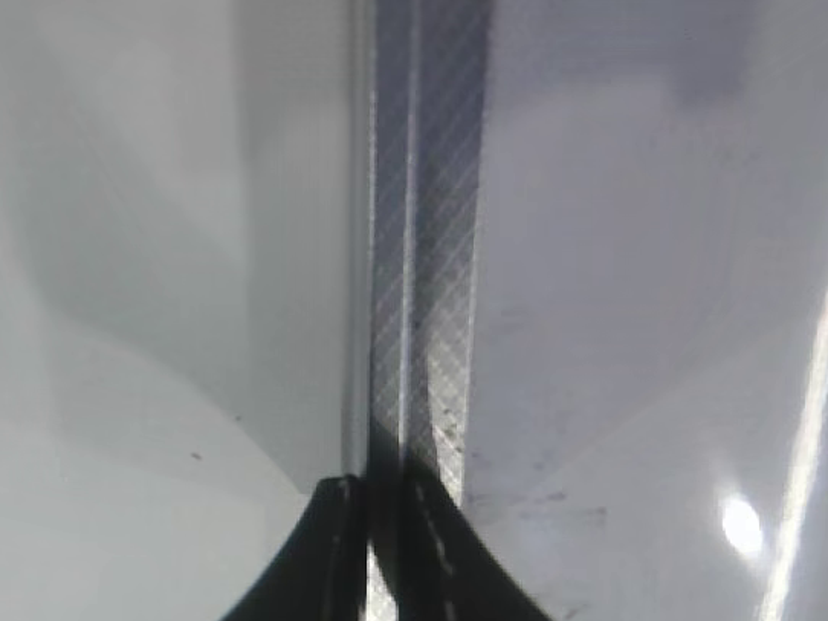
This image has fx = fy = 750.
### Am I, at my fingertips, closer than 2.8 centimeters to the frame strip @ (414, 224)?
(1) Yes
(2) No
(2)

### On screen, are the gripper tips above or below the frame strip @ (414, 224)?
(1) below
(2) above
(1)

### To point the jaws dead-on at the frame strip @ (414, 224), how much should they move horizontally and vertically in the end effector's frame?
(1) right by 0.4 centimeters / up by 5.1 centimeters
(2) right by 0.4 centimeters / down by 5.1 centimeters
(1)

